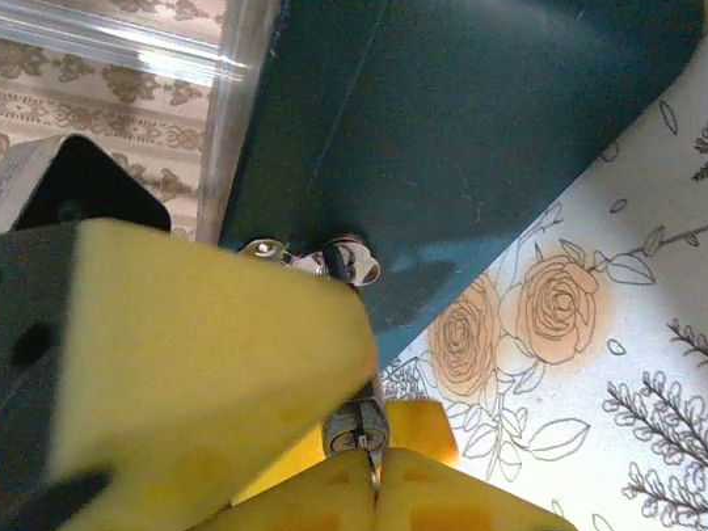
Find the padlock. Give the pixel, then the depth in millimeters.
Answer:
[342,260], 119 millimeters

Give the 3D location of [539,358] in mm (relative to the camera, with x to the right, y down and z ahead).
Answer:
(46, 23, 125)

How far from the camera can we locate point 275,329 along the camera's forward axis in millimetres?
69

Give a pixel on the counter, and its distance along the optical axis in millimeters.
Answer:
(692,362), 88 millimeters

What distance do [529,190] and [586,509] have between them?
0.072 metres

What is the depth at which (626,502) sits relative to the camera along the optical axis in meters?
0.097

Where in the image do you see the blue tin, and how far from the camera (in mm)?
(470, 126), 99 mm

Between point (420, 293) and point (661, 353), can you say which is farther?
point (420, 293)

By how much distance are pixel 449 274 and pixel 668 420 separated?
2.73 inches

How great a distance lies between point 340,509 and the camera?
0.227ft

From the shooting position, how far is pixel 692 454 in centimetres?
8.6

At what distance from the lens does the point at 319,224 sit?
11.7 cm

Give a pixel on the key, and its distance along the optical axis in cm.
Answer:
[355, 428], 9.5 cm

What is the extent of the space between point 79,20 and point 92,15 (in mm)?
18

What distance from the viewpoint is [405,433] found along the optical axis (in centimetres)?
11.1

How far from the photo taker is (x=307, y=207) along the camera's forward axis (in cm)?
11.2

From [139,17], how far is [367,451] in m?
0.736

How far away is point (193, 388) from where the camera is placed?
0.056 metres

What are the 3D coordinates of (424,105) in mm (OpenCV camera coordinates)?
(13, -29, 93)

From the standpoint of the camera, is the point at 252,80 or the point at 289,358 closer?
the point at 289,358
